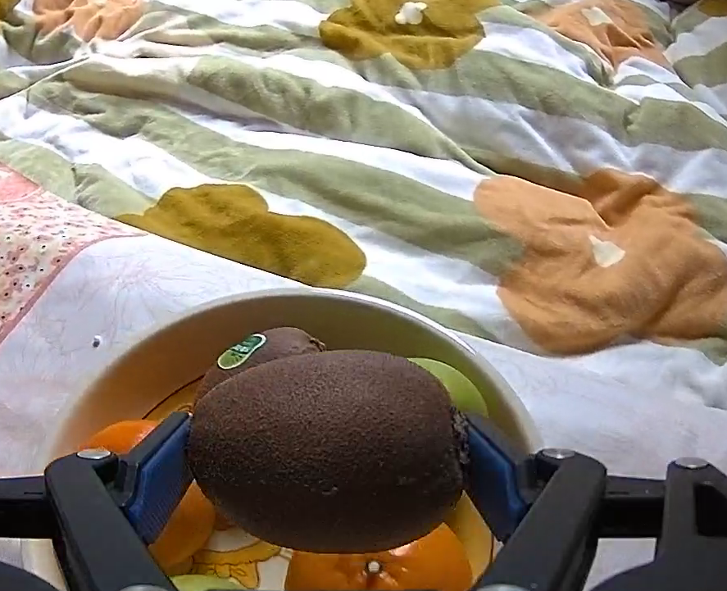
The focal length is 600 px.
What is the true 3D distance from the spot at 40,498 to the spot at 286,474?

4.5 cm

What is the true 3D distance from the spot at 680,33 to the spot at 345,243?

73.9 cm

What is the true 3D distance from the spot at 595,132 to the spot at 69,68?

74.7 cm

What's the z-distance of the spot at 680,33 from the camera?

86.5 cm

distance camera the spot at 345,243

57.7 cm

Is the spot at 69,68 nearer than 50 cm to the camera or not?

no

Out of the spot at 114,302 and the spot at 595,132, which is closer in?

the spot at 114,302

